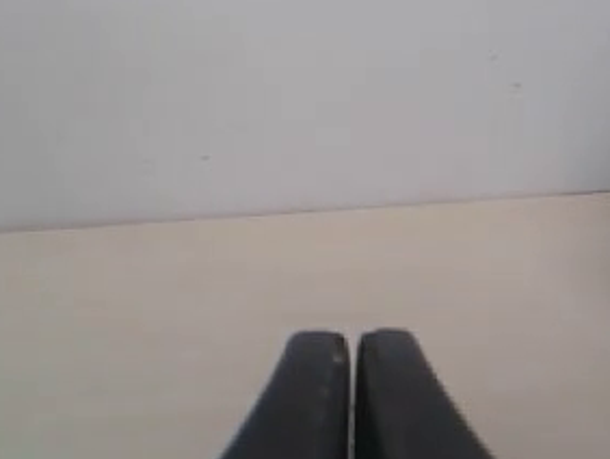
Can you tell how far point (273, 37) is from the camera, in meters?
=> 0.670 m
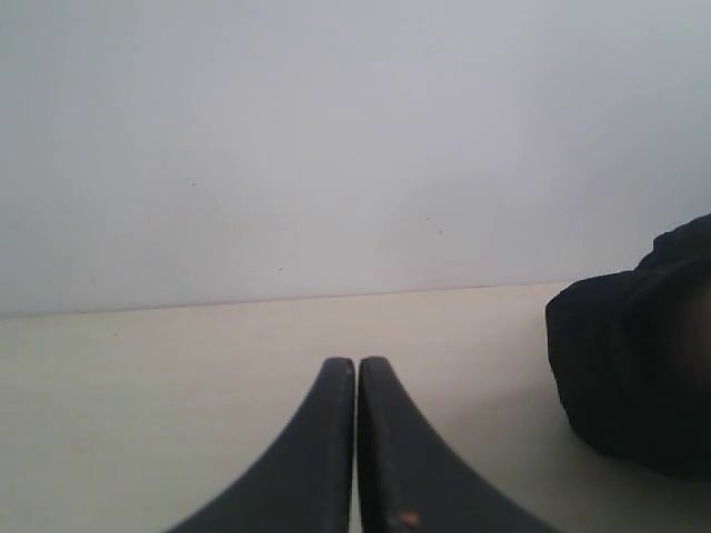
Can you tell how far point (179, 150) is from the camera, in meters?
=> 0.654 m
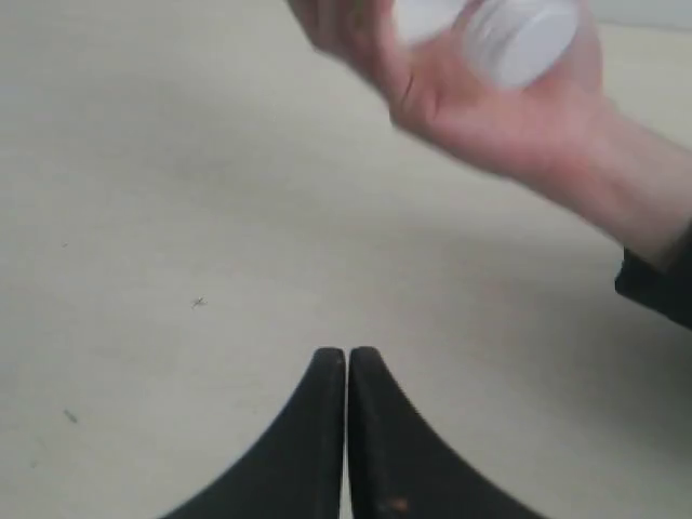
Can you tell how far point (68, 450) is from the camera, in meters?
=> 0.339 m
